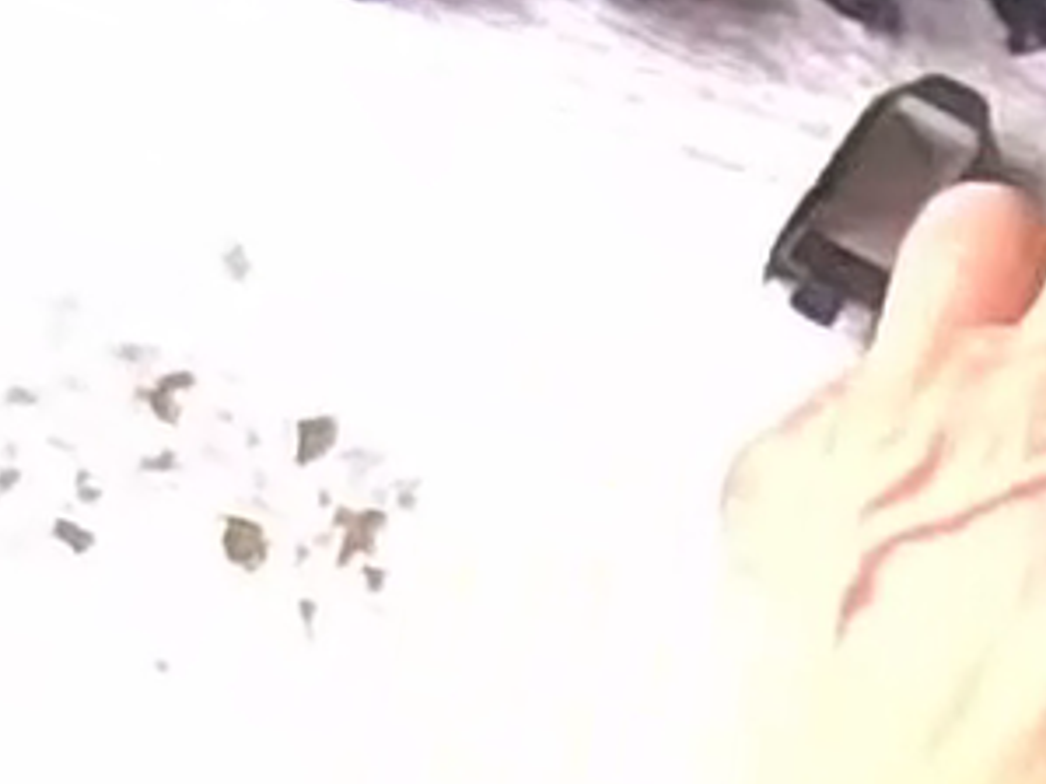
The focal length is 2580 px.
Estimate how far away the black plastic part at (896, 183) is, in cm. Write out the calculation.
Edges: (984, 96), (788, 298)
Physical size ≈ 4.5 cm
Size in the image = sqrt((984 - 788)^2 + (298 - 96)^2) = 281 px
Depth = focal length * physical size / size in the image = 2580 * 4.5 / 281 = 41.3 cm
